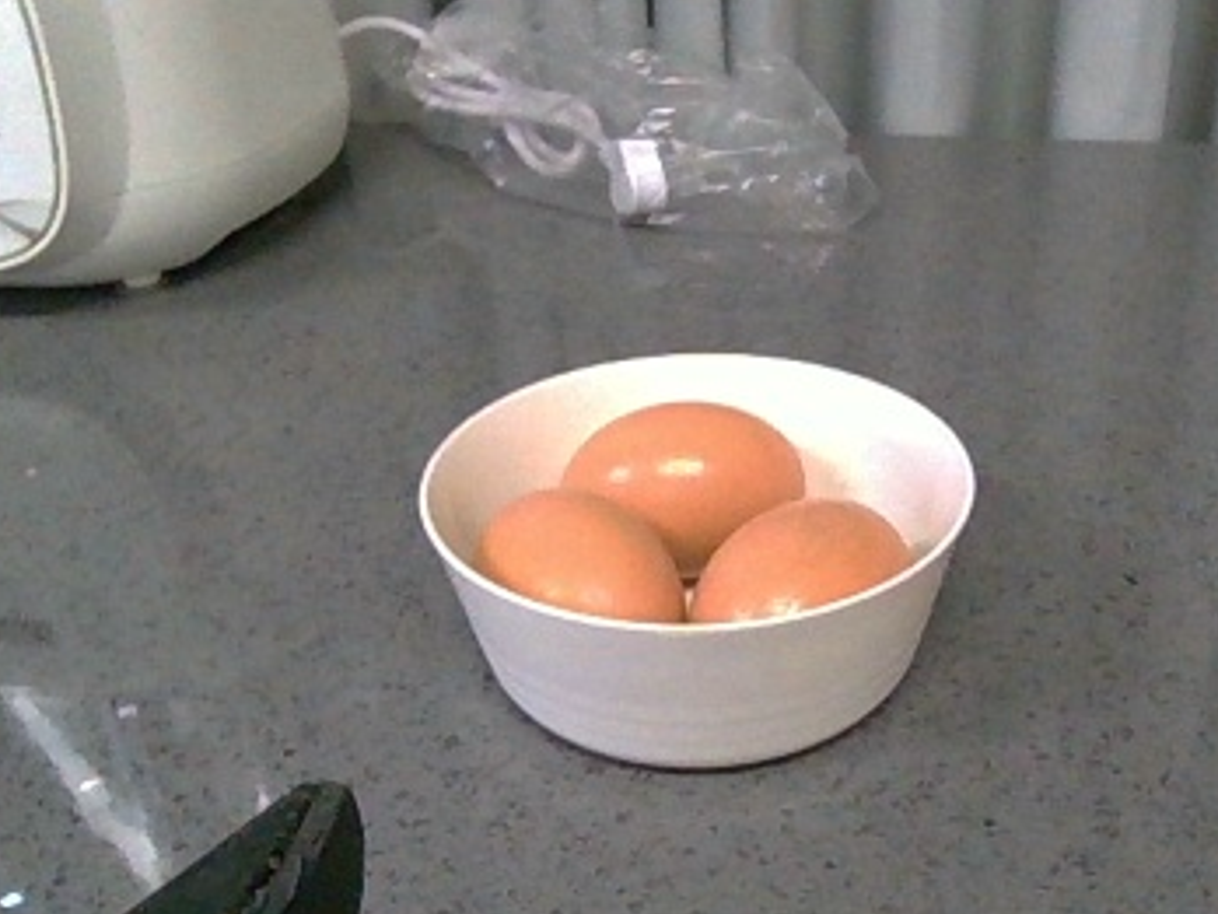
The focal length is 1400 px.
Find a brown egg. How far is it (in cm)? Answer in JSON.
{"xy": [799, 555], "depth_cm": 28.2}
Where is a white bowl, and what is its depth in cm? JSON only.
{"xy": [673, 695], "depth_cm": 27.0}
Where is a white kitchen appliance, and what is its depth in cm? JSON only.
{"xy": [5, 26], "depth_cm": 43.4}
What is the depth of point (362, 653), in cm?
32.9
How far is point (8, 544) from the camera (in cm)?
37.0
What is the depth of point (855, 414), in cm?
34.5
